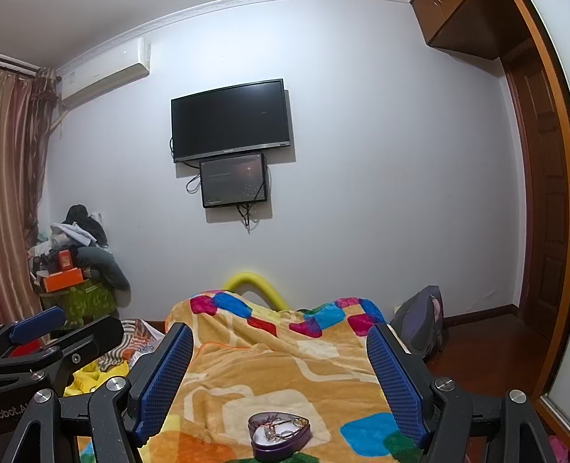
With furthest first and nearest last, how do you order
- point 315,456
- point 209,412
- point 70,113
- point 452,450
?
point 70,113 → point 209,412 → point 315,456 → point 452,450

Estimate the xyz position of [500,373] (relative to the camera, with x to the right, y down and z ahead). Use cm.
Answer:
(121.1, 74.2, 104.3)

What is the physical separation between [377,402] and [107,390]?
0.485m

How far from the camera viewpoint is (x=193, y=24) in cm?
155.1

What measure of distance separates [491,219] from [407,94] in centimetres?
103.3

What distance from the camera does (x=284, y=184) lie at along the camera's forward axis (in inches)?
64.62

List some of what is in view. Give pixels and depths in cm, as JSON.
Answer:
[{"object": "grey bag", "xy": [421, 314], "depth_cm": 140.7}]

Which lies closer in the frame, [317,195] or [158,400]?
[158,400]

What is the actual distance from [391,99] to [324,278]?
1.230 metres

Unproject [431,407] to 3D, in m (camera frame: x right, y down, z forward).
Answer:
(0.048, 0.055, 0.068)

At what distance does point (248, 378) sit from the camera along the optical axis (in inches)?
20.43

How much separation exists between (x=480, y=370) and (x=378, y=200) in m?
1.187

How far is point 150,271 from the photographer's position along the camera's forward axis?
5.726 ft

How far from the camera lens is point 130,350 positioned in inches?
38.08

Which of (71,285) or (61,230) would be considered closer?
(71,285)

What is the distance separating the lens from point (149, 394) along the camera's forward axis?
75mm

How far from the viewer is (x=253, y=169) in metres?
1.567

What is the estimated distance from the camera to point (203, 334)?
0.794m
